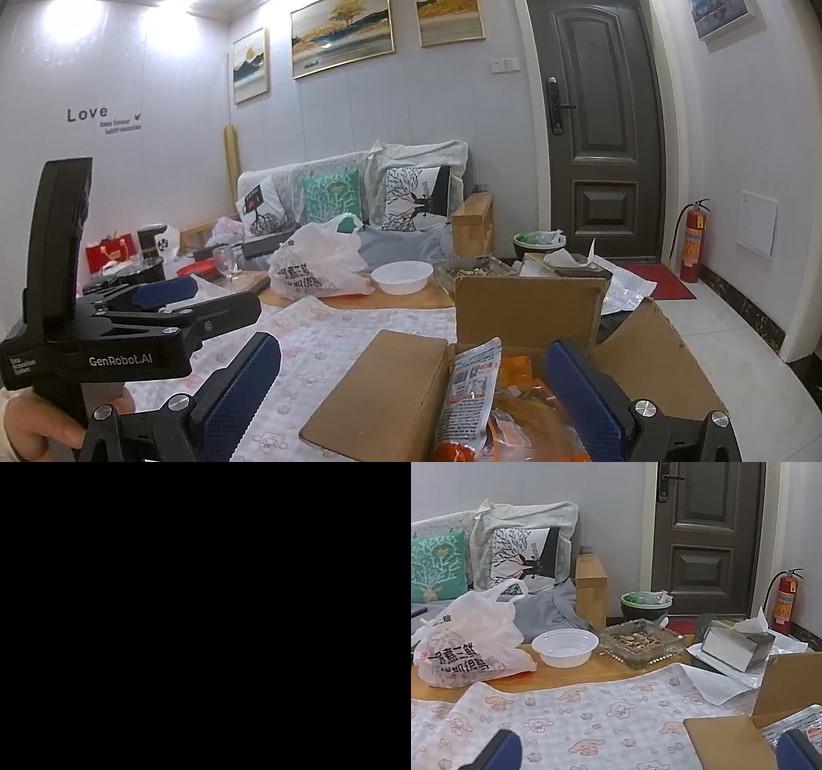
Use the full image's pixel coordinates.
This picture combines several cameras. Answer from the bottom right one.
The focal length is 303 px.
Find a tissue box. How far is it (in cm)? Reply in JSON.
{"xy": [737, 645], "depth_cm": 53.6}
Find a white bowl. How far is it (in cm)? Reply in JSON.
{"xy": [564, 647], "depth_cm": 62.3}
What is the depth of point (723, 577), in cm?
231.5
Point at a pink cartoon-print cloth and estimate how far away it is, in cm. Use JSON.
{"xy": [561, 754], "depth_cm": 38.3}
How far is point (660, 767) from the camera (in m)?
0.373
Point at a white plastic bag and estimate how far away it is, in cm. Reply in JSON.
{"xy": [473, 650], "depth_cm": 44.7}
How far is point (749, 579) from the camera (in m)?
2.376
